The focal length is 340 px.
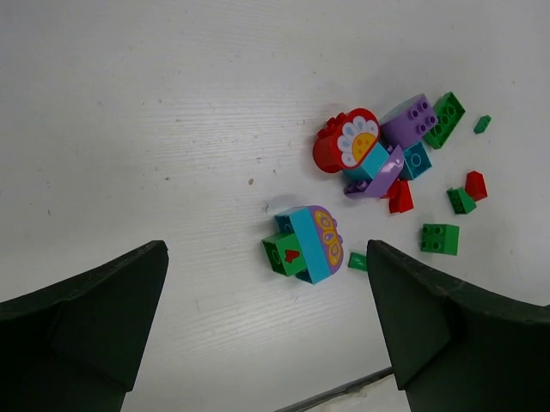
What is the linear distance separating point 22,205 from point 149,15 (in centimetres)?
17.4

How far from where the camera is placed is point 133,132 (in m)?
0.26

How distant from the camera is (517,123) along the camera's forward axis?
0.45m

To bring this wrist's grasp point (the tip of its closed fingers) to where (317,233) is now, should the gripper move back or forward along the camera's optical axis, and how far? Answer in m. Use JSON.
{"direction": "forward", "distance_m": 0.137}

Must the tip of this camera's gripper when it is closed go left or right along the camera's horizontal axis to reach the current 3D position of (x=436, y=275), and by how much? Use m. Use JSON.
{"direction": "right", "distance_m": 0.053}

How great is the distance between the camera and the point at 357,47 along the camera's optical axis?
0.35 metres

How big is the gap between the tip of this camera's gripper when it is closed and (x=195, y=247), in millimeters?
143

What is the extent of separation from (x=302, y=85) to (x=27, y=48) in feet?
0.71

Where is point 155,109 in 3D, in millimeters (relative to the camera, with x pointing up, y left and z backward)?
(81, 98, -268)

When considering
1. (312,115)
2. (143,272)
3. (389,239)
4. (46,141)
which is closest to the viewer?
(143,272)

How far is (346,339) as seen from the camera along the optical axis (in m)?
0.33

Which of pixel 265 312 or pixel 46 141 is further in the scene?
pixel 265 312

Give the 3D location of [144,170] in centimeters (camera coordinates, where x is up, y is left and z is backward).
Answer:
(3.2, 10.4, -26.3)

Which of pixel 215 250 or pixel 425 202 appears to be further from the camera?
pixel 425 202

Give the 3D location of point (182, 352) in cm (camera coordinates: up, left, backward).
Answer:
(-11.5, 7.7, -27.1)

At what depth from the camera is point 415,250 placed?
37.1cm

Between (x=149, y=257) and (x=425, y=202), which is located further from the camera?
(x=425, y=202)

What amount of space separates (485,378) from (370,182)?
25.7cm

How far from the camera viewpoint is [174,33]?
10.84 inches

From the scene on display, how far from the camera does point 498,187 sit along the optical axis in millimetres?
429

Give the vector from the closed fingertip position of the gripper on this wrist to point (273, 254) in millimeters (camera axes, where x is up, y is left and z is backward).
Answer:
(-21, -3, -141)

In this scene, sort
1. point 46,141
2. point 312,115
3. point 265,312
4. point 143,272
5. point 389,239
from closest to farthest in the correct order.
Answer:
point 143,272 < point 46,141 < point 265,312 < point 312,115 < point 389,239

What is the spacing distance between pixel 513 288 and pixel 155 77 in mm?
486

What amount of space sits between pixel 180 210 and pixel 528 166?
1.522 ft

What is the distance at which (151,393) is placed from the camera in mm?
261

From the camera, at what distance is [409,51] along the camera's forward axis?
0.38 metres

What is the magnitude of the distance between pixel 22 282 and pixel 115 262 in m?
0.17
